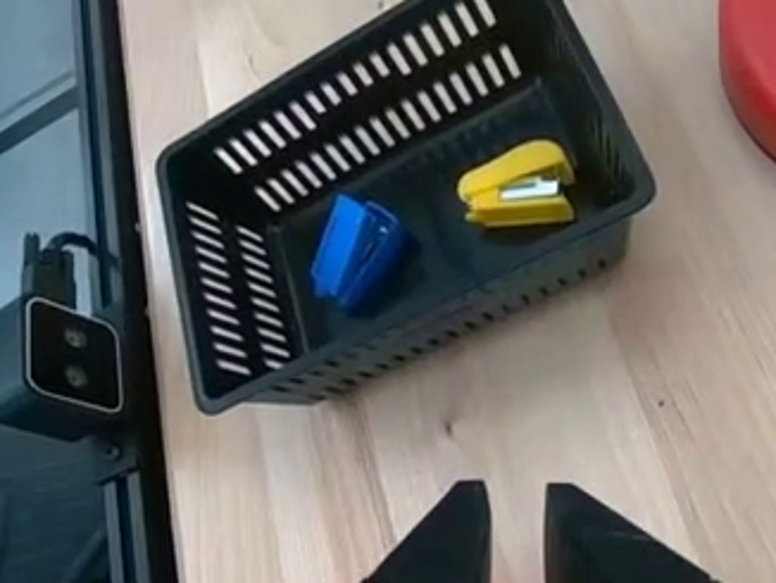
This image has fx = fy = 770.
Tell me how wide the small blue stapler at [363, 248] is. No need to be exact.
0.03 m
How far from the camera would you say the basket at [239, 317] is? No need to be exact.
0.28 m
